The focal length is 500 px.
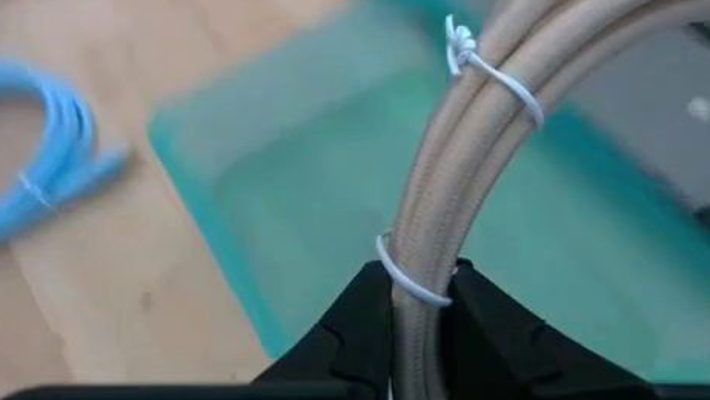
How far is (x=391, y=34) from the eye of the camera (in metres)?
0.35

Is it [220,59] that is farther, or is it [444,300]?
[220,59]

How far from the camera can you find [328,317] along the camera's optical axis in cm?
7.7

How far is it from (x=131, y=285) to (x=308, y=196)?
11.4 cm

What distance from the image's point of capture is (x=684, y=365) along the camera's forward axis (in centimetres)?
24.4

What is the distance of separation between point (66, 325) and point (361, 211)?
0.18 m

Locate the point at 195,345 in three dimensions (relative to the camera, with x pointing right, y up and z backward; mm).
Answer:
(-86, -79, -270)

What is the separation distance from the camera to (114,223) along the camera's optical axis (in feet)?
0.99

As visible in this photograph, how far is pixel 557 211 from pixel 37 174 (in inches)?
12.14

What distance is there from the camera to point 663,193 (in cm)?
28.3

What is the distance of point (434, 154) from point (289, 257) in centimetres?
21.0

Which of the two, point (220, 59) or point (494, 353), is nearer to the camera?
point (494, 353)

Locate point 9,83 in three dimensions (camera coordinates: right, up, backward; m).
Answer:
(-0.237, 0.080, -0.341)

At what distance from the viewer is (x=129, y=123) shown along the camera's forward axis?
1.089ft

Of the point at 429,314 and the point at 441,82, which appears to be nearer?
the point at 429,314

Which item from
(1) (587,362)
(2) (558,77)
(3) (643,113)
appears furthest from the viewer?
(3) (643,113)

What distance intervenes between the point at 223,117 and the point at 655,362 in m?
0.29

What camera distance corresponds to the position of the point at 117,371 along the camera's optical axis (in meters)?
0.27

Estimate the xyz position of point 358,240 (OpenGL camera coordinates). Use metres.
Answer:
(0.002, -0.024, -0.288)

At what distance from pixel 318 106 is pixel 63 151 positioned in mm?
161

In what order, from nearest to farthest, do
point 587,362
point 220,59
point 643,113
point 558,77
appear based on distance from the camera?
1. point 587,362
2. point 558,77
3. point 643,113
4. point 220,59

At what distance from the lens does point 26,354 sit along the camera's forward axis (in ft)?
0.90

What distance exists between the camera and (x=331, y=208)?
0.977 ft
